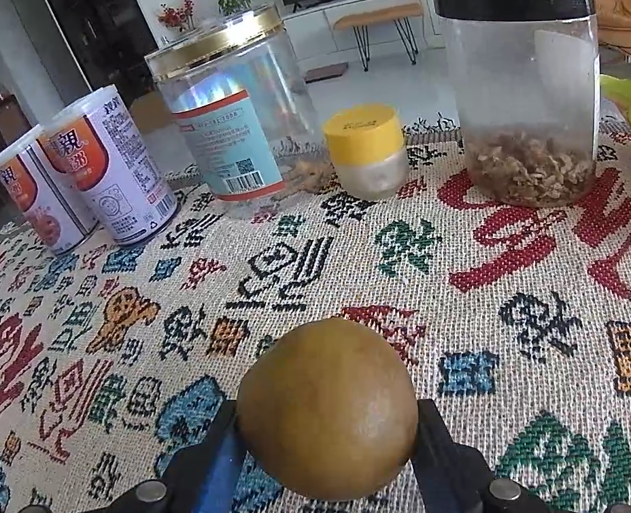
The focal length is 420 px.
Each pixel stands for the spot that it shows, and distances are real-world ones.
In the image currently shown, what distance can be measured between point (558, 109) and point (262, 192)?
172mm

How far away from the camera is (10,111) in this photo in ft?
10.18

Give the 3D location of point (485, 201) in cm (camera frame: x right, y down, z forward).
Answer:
(9.2, -3.2, 21.4)

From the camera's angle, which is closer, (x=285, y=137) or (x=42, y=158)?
(x=285, y=137)

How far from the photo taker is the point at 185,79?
21.1cm

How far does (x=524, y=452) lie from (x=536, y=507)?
0.191ft

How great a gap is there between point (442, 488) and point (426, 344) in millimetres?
86

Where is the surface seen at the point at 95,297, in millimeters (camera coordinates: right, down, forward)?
(-157, 26, 268)

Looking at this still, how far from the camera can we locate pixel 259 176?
0.24 m

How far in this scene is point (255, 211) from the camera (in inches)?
10.29

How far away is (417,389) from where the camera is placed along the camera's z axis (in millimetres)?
146

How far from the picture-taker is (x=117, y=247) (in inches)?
12.15

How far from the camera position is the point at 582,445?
10.6 cm

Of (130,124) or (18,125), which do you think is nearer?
(130,124)

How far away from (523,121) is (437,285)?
0.09 metres

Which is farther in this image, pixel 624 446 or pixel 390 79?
pixel 390 79

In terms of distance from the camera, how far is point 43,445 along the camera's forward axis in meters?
0.18
